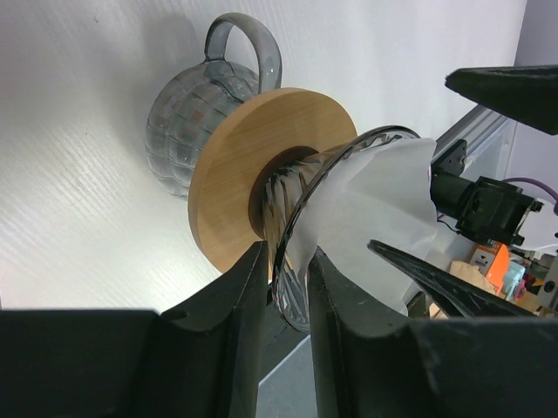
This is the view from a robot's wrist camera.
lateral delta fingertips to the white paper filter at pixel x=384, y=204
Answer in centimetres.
Right 4.7 cm.

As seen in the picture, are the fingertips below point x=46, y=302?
No.

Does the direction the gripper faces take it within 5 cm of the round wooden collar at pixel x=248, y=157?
Yes.

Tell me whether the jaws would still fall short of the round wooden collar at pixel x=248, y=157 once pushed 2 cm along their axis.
Yes.

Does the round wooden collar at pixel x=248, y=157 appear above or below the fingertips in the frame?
Above.

